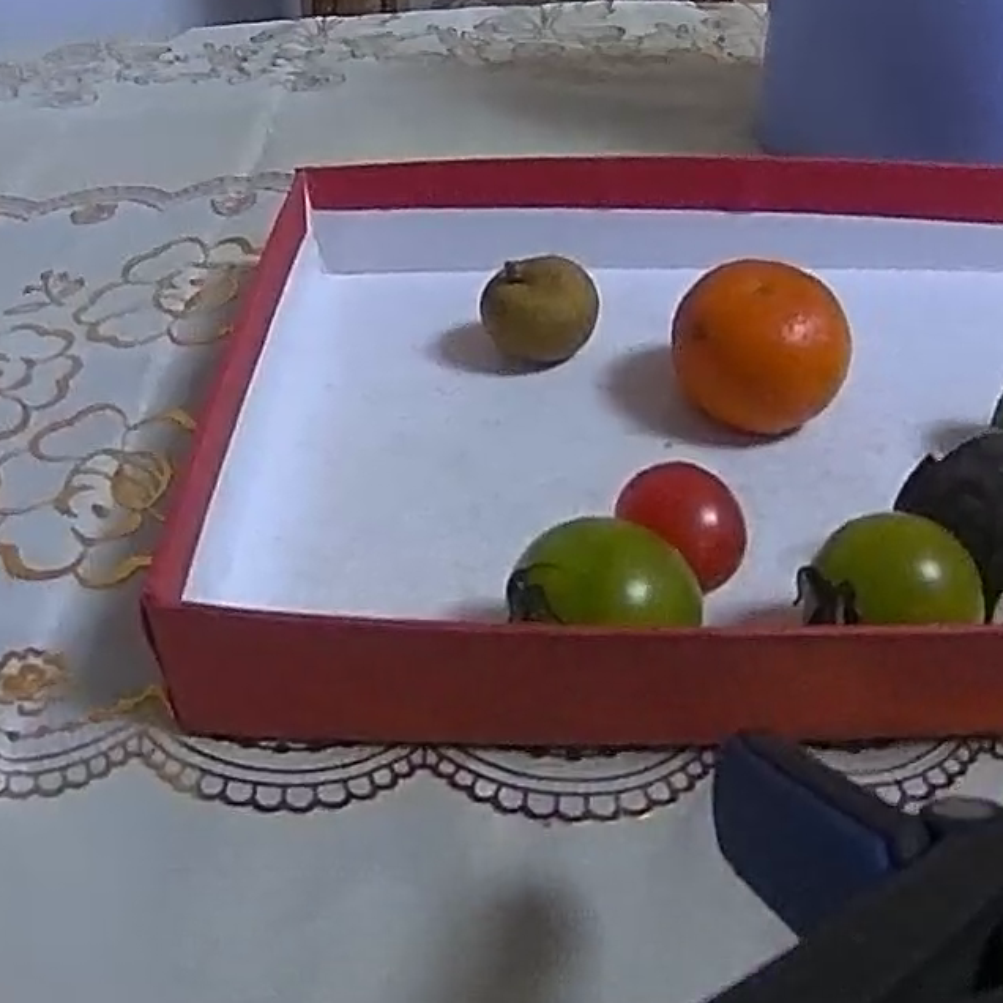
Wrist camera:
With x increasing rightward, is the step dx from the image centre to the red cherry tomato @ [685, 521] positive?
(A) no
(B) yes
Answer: (B)
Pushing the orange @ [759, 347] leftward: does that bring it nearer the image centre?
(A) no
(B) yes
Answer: (B)
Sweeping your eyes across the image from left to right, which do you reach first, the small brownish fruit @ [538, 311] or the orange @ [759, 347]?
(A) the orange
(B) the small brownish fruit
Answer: (B)
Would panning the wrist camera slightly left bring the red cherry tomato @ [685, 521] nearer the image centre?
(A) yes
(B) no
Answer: (B)
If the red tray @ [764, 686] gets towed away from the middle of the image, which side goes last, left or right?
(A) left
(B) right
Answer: (A)
